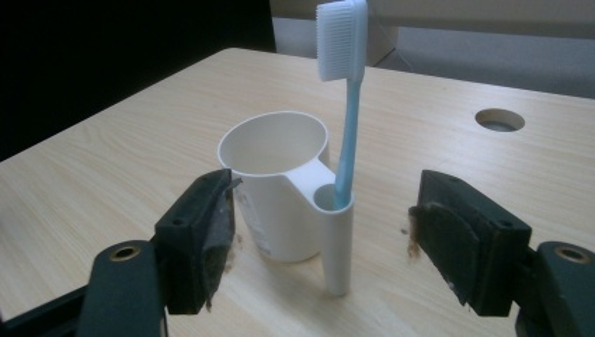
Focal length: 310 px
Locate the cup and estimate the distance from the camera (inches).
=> (274,183), 7.1 inches
